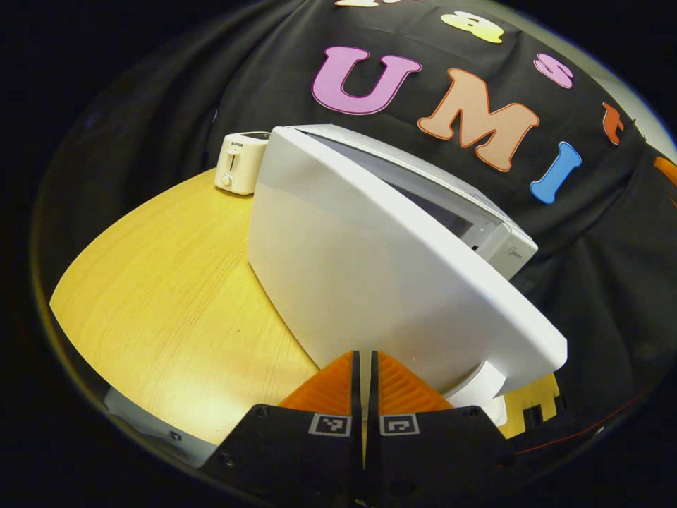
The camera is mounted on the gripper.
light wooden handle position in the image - no light wooden handle in view
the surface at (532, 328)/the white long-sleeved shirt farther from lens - white long-sleeved shirt not visible
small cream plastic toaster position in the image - (238, 164)
